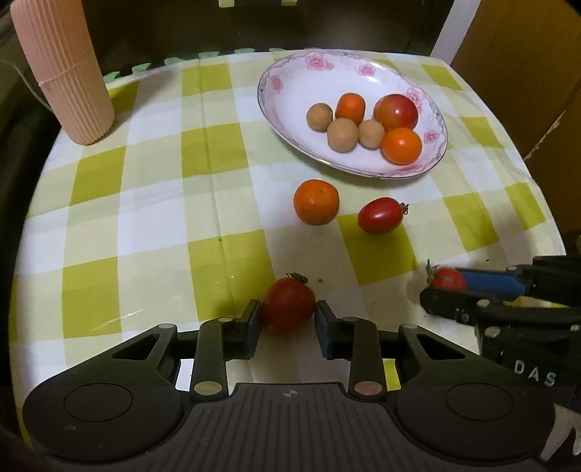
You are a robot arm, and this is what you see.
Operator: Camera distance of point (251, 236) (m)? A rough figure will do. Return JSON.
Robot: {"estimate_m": 0.19}
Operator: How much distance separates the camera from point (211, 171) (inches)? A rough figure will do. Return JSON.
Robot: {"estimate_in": 8}
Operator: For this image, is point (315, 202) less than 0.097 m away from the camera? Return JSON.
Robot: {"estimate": false}
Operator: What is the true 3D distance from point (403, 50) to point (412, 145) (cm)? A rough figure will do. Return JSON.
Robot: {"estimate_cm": 25}
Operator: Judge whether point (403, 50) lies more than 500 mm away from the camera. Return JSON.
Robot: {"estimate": false}
